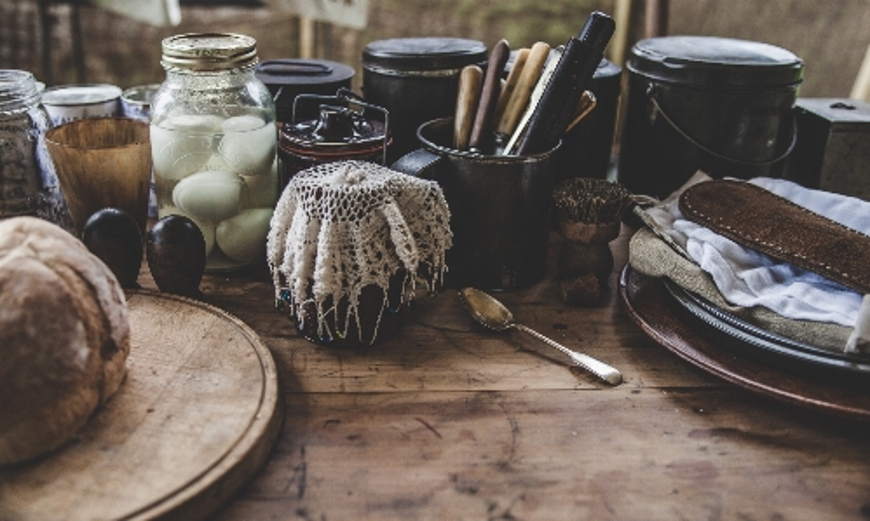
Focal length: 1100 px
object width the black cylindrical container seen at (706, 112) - 15.7 cm.
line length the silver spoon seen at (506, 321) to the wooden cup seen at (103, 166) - 31.5 cm.
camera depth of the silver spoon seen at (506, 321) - 77.2 cm.
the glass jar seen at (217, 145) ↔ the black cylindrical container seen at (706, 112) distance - 38.9 cm.
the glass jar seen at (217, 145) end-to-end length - 17.4 cm.
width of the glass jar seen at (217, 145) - 9.2 cm.
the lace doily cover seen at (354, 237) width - 12.2 cm.
